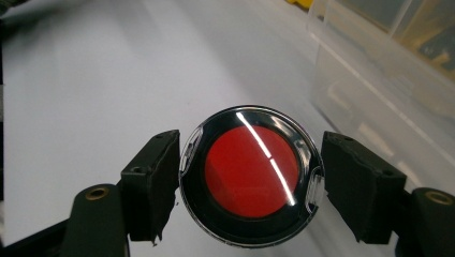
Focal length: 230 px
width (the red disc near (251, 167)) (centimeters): 3.4
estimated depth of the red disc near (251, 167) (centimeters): 8.6
